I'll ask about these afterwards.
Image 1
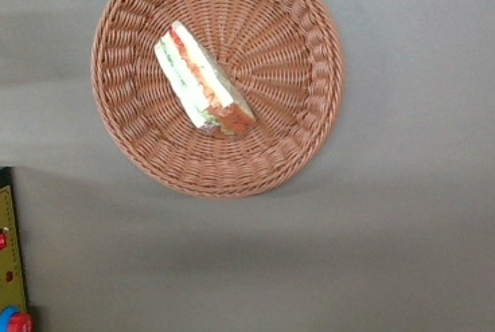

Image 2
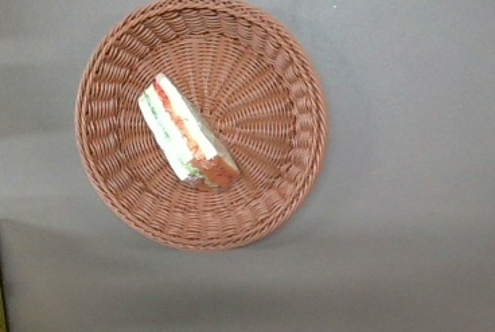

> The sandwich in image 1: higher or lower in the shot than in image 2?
Higher.
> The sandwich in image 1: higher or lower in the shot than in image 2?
Higher.
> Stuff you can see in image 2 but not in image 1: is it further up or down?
Up.
